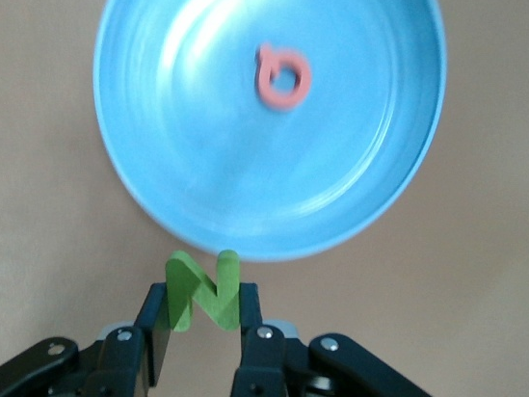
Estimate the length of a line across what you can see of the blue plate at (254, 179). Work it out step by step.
Physical size: about 19.5 cm
Edges: (95, 97), (442, 97)
Size in pixels = 442 - 95 = 347 px
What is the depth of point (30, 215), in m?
0.218
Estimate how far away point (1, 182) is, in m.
0.212
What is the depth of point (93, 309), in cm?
23.8
